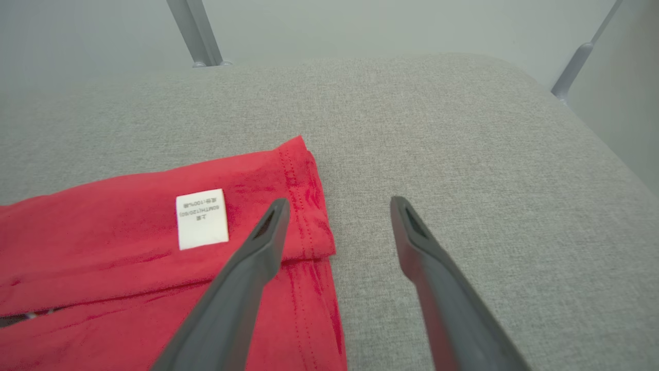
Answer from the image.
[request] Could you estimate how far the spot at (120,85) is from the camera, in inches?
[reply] ~12.1 inches.
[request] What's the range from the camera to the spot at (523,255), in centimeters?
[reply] ~15.8 centimeters.
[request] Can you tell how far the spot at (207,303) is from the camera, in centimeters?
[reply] ~6.1 centimeters.
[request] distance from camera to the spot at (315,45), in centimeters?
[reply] ~60.6 centimeters.
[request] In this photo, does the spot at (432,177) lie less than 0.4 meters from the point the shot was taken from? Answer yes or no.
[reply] Yes.
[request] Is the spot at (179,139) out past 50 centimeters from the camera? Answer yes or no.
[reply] No.
